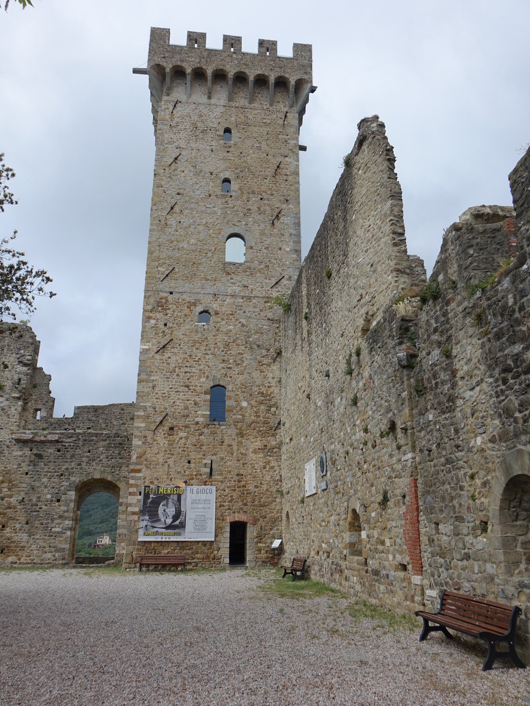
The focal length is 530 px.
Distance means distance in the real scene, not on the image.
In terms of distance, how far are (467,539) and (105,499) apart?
36.9 m

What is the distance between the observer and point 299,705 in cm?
397

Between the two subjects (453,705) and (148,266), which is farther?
(148,266)

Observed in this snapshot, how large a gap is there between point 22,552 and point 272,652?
13753mm

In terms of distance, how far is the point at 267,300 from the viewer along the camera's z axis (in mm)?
18172

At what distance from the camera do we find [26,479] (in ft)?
56.7

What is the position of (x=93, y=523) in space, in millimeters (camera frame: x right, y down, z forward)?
(-11243, 11166, 34906)

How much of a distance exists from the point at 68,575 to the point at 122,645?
9394mm

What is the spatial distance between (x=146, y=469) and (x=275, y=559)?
15.1ft

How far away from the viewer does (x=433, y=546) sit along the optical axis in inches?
255

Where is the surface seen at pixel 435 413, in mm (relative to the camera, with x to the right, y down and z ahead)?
(2119, 758, 6625)

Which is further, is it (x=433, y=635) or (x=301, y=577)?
(x=301, y=577)

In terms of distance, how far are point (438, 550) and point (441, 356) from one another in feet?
7.62

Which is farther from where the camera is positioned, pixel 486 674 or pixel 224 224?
pixel 224 224

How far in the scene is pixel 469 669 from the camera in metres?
4.52

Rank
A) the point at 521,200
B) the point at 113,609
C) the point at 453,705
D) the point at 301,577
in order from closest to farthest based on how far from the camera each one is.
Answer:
1. the point at 453,705
2. the point at 521,200
3. the point at 113,609
4. the point at 301,577

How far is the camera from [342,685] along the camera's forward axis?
438cm

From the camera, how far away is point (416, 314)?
7.84m

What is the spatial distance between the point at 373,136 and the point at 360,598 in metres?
8.07

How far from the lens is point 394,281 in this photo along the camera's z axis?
8578 millimetres

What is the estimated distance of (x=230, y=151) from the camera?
20.0m

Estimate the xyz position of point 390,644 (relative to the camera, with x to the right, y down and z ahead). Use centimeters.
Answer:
(132, 306, 560)

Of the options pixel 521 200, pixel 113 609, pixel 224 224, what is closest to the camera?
pixel 521 200
